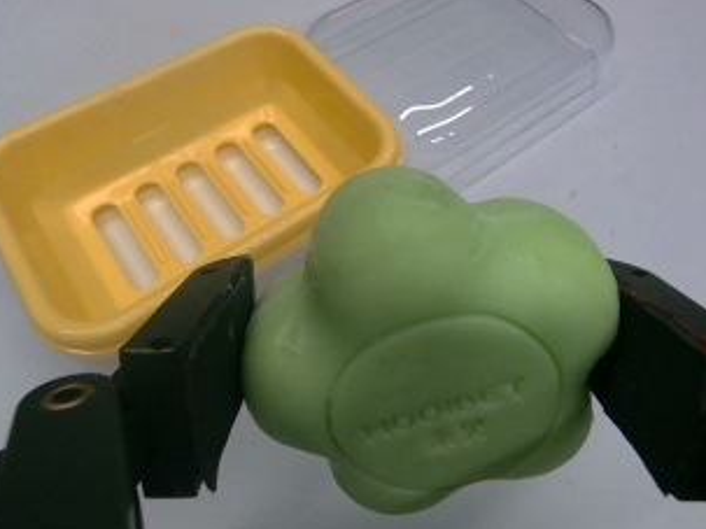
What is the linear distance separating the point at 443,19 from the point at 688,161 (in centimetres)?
17.0

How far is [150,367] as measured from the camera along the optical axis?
69 millimetres

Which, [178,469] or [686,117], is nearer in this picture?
[178,469]

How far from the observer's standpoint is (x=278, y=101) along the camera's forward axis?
0.277 m

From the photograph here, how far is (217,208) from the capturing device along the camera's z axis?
25.0 cm

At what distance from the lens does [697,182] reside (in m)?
0.270

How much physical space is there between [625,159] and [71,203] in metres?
0.293

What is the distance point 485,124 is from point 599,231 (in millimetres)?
86

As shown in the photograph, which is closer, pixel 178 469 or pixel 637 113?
pixel 178 469

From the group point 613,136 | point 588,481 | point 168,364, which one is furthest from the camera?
point 613,136

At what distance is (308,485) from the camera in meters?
0.199

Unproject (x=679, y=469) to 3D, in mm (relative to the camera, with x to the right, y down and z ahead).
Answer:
(48, 30, 73)

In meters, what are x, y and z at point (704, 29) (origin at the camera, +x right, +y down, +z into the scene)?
(0.232, -0.155, 0.323)

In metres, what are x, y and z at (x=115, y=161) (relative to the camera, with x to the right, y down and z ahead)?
(-0.119, -0.051, 0.255)

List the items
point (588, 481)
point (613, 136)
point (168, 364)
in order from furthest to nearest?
point (613, 136), point (588, 481), point (168, 364)

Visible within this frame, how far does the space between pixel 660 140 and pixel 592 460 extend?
18.6 cm

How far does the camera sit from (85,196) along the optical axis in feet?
0.831

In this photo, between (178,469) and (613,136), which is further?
(613,136)

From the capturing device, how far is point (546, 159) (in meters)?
0.275

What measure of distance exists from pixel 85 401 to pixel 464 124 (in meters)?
0.258

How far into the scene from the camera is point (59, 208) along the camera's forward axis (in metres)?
0.248

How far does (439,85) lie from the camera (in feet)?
0.973

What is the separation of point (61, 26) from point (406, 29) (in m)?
0.209
